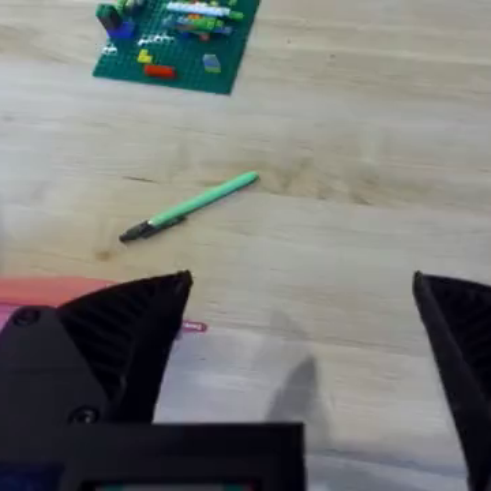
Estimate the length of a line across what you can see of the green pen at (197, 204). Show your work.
Physical size ≈ 14.6 cm
Edge pixels: (120, 241), (257, 176)
Size in pixels = √((257 − 120)² + (241 − 176)²) = 152 px
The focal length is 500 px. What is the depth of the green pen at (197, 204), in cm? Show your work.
Depth = focal length × physical size ÷ size in pixels = 500 × 14.6 ÷ 152 = 48.0 cm
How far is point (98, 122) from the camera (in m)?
0.539
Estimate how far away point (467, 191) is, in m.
0.482
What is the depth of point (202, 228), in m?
0.484
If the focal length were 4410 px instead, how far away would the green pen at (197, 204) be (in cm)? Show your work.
Depth = focal length × physical size ÷ size in pixels = 4410 × 14.6 ÷ 152 = 423.6 cm
